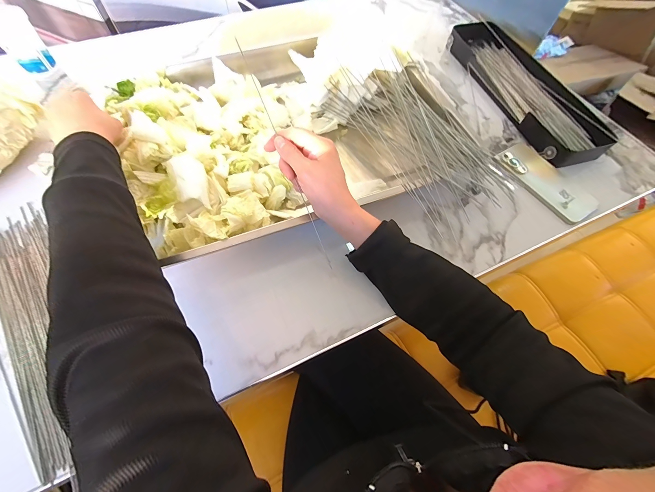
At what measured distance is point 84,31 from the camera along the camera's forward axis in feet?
3.013

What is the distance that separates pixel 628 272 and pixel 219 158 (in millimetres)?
1138

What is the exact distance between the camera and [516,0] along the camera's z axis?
34.75 inches

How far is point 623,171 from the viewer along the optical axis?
47.3 centimetres

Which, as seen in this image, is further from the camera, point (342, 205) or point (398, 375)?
point (398, 375)

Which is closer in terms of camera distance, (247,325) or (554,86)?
(247,325)

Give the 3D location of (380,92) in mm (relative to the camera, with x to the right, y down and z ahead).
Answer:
(87, -250, 453)

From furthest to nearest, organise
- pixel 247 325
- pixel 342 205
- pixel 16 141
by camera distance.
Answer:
1. pixel 16 141
2. pixel 247 325
3. pixel 342 205

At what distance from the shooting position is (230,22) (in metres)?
0.654

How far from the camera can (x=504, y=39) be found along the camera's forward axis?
0.601m

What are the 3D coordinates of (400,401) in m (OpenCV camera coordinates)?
(0.133, 0.282, 0.502)

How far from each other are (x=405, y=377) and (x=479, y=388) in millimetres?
208

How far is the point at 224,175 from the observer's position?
0.382 metres

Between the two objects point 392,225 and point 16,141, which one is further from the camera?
point 16,141

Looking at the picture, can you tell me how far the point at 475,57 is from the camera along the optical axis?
61.8cm

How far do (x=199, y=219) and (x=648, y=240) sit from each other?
3.964 ft

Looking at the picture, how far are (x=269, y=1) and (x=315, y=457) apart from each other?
4.687 ft

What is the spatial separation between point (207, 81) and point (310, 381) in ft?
1.923

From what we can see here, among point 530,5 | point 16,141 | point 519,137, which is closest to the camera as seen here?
point 16,141

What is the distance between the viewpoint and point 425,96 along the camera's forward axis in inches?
18.16

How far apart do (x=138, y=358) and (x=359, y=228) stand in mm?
226

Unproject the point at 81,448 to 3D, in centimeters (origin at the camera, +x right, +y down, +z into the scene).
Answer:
(-14.2, 11.7, 16.0)

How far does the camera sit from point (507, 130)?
0.514m
